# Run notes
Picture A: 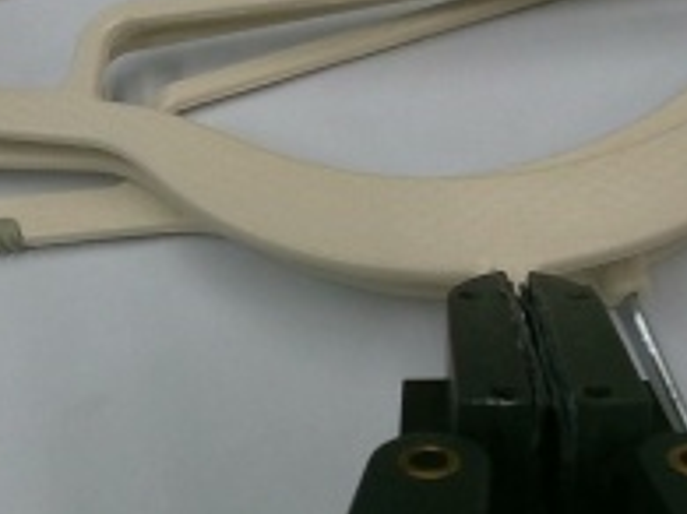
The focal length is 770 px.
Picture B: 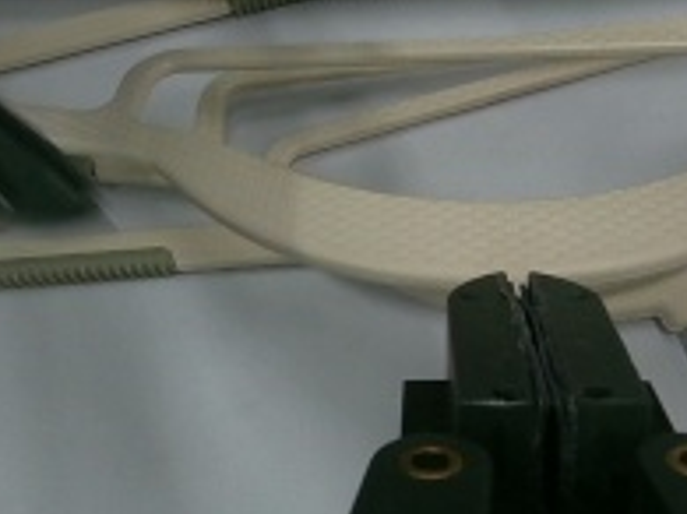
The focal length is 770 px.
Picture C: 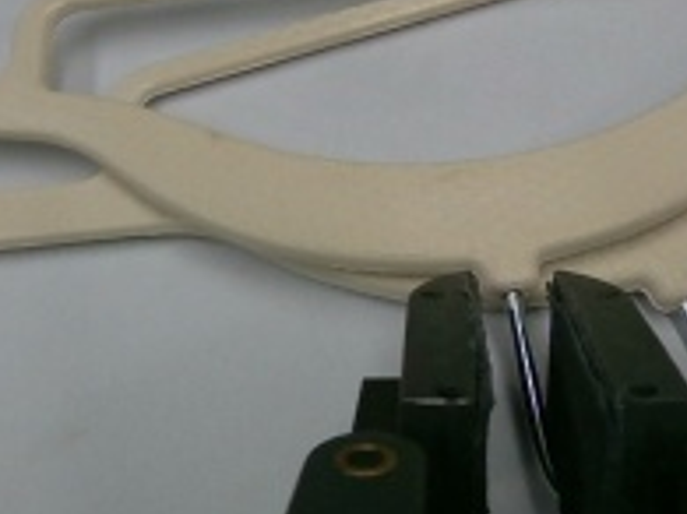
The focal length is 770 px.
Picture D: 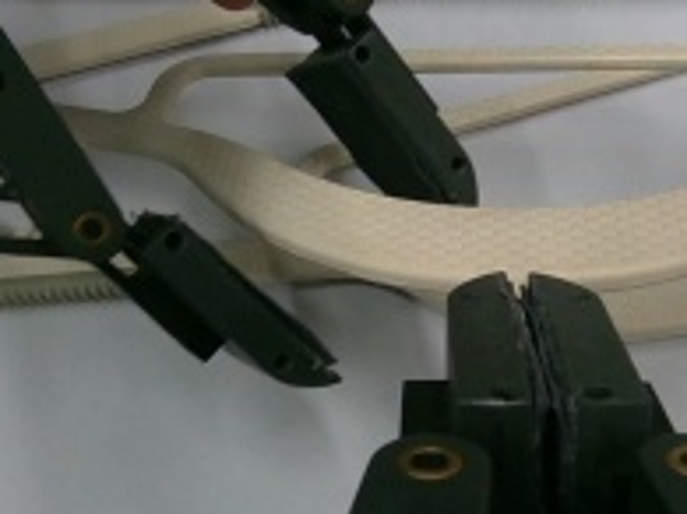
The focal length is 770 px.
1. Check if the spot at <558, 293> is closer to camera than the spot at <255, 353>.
Yes
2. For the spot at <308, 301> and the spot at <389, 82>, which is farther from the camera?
The spot at <308, 301>
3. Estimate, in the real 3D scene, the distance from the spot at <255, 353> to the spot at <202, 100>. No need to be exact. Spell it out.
Ninety-four millimetres
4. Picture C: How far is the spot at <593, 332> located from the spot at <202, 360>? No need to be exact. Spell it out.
Sixty-two millimetres
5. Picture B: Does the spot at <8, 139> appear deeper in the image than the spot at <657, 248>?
Yes
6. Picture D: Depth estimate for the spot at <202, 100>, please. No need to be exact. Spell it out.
Two hundred three millimetres
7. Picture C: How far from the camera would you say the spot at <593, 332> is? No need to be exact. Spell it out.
Seventy-eight millimetres
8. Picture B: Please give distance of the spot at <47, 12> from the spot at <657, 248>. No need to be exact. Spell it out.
One hundred seventy-nine millimetres
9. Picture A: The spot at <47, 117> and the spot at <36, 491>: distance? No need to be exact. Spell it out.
Sixty-seven millimetres
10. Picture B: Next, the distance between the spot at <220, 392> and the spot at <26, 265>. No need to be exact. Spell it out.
Fifty-five millimetres
